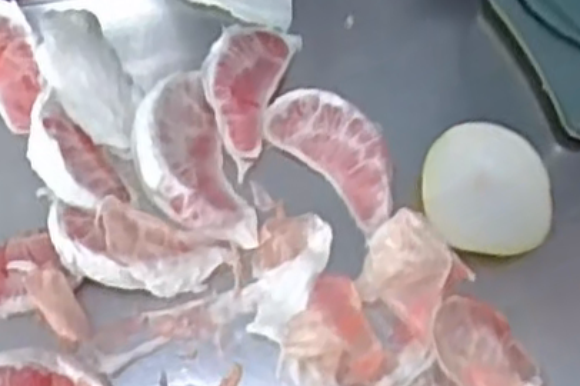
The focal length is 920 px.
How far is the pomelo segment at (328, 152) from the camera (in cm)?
56.7
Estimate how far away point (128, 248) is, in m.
0.522
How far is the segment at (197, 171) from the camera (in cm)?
55.2
